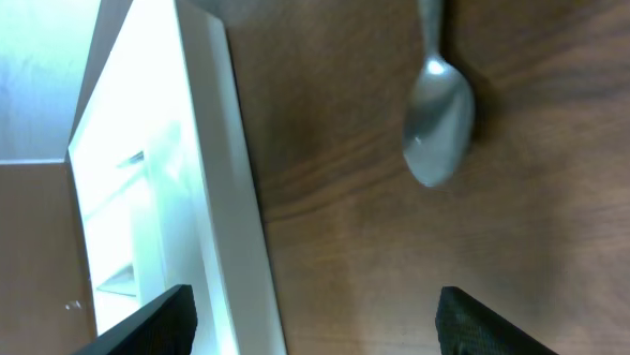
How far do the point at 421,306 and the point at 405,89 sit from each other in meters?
0.089

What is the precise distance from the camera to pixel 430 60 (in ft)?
0.419

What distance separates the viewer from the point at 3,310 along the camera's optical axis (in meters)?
0.857

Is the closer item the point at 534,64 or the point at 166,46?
the point at 534,64

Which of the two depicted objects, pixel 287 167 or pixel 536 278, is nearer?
pixel 536 278

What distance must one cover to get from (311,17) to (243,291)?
15.2 centimetres

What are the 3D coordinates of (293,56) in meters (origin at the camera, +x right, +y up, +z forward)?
(-0.012, 0.067, 0.192)

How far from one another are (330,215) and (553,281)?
0.098 m

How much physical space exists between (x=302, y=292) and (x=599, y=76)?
0.167 meters

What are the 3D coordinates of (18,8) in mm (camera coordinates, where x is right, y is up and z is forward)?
(-433, 248, 499)

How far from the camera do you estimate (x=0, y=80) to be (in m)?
0.640

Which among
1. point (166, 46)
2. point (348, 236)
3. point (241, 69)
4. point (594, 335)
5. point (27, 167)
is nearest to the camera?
point (594, 335)

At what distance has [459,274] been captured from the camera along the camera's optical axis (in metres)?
0.131

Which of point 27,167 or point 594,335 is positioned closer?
point 594,335

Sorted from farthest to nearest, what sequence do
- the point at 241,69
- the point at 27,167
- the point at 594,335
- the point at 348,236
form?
the point at 27,167
the point at 241,69
the point at 348,236
the point at 594,335

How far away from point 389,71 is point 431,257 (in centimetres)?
7.8

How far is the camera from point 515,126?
112mm

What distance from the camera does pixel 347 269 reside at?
0.571 ft

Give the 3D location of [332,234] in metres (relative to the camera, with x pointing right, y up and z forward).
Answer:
(0.009, -0.029, 0.180)

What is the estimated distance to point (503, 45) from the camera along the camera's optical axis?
11.3cm

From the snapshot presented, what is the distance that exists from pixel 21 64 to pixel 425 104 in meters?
0.766

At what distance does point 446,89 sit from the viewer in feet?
0.392

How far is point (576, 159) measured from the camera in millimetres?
101
